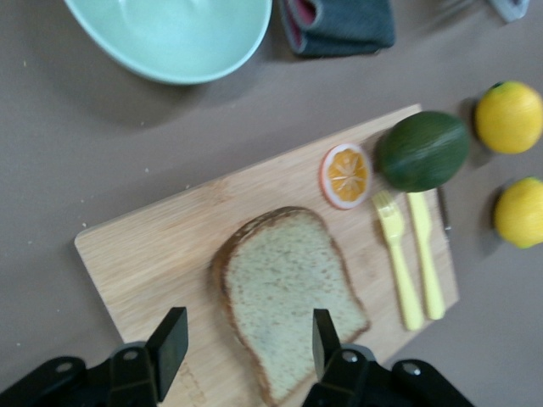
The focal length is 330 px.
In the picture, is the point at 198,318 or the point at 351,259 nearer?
the point at 198,318

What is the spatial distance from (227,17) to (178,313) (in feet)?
0.636

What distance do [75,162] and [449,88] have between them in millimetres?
385

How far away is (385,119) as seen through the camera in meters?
0.319

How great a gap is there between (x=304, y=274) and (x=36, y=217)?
193 mm

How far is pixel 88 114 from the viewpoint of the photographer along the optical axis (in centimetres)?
21.5

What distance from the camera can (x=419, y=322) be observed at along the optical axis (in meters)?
0.349

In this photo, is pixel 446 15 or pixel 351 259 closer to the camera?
pixel 351 259

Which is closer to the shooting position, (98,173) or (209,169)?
(98,173)

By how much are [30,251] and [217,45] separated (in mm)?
182

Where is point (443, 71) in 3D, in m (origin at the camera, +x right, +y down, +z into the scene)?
(0.192, -0.151, 0.369)

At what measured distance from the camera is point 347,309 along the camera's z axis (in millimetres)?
288

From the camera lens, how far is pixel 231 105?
25.9 cm

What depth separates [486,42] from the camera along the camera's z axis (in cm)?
40.1

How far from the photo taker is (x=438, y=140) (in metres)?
0.267

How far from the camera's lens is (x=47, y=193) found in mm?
208

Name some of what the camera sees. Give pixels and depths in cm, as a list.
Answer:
- orange half-slice (347, 175): 29.3 cm
- dark green avocado (423, 152): 26.5 cm

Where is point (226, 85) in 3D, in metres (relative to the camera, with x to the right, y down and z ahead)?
(-0.037, -0.094, 0.256)
